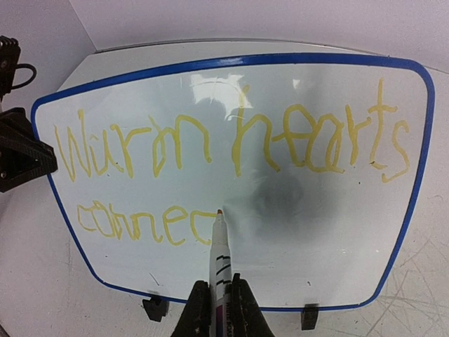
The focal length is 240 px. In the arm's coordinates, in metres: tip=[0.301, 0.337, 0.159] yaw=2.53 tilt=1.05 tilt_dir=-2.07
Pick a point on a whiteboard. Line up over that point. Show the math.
Whiteboard: at (306, 144)
Spot straight below the gripper: (252, 299)
Error right in the image ≈ 0.048 m
Error up in the image ≈ 0.075 m
Image right, in the arm's axes = (cos(yaw), sin(yaw)) = (cos(2.53), sin(2.53)) = (-0.819, 0.574)
Image up, in the arm's axes = (-sin(yaw), cos(yaw)) = (-0.574, -0.819)
Move = error right · image right + error up · image up = 0.048 · (-0.819, 0.574) + 0.075 · (-0.574, -0.819) = (-0.082, -0.034) m
New position = tip + move = (0.301, 0.337) + (-0.082, -0.034) = (0.219, 0.303) m
Distance to move = √((-0.082)² + (-0.034)²) = 0.089 m
Lined up before moving (within 0.02 m)? 0.089 ≥ 0.02, so no
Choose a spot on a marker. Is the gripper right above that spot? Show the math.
Marker: at (220, 273)
Spot straight below the gripper: (252, 299)
Error right in the image ≈ -0.001 m
Error up in the image ≈ 0.007 m
Image right, in the arm's axes = (cos(yaw), sin(yaw)) = (cos(2.53), sin(2.53)) = (-0.819, 0.574)
Image up, in the arm's axes = (-sin(yaw), cos(yaw)) = (-0.574, -0.819)
Move = error right · image right + error up · image up = -0.001 · (-0.819, 0.574) + 0.007 · (-0.574, -0.819) = (-0.003, -0.006) m
New position = tip + move = (0.301, 0.337) + (-0.003, -0.006) = (0.298, 0.331) m
Distance to move = √((-0.003)² + (-0.006)²) = 0.007 m
Lined up (within 0.02 m)? 0.007 < 0.02, so yes
